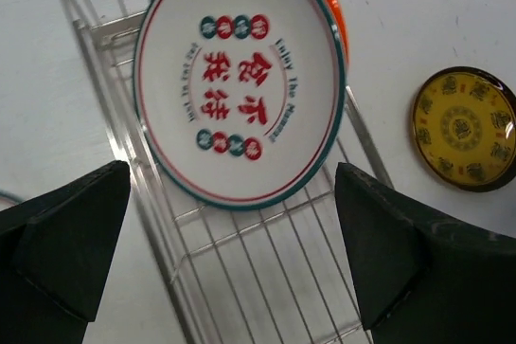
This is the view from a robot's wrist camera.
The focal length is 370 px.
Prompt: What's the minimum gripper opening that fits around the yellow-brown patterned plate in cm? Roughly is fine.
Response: 15

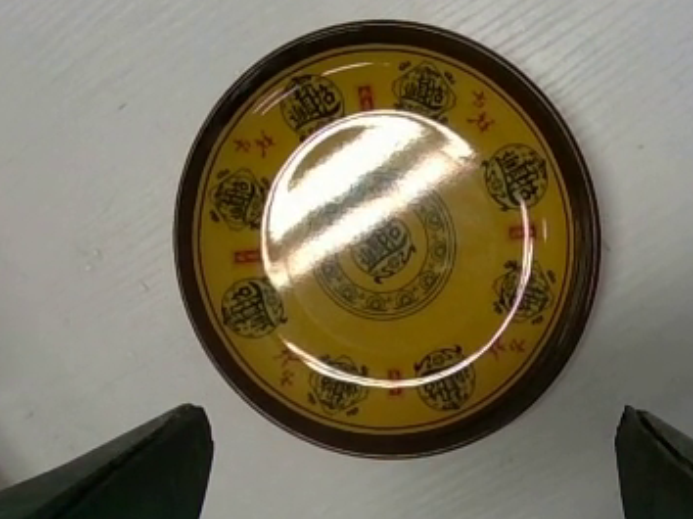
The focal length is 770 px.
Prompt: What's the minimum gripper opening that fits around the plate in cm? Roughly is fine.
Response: 15

